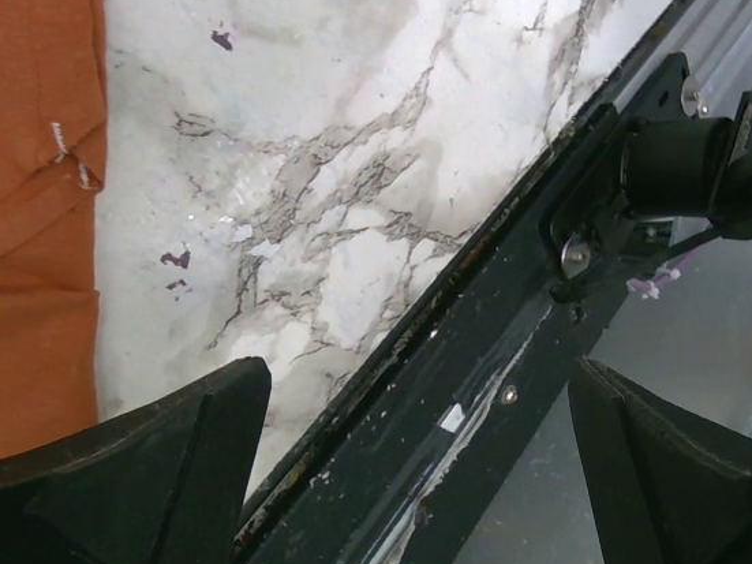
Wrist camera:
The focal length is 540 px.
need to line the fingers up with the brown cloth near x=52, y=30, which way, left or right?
Aligning the TCP with the brown cloth near x=52, y=30 requires a shift to the left.
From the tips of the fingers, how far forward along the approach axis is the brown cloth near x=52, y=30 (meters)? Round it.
Only counting the approach direction, the brown cloth near x=52, y=30 is forward of the fingertip plane by 0.07 meters.
